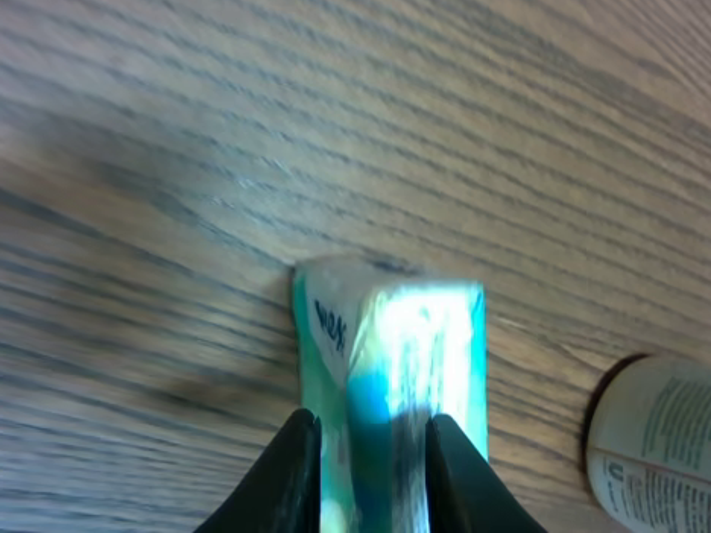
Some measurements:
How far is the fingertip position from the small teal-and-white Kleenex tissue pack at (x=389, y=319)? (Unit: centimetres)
2.5 centimetres
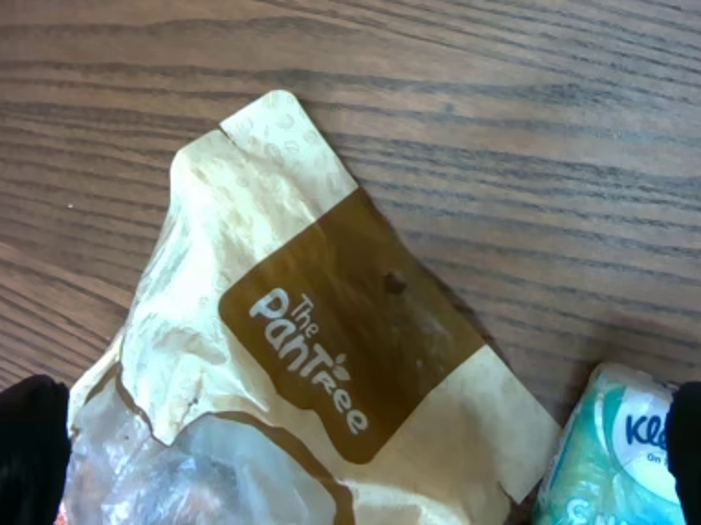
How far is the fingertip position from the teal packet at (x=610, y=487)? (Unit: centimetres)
11.3 centimetres
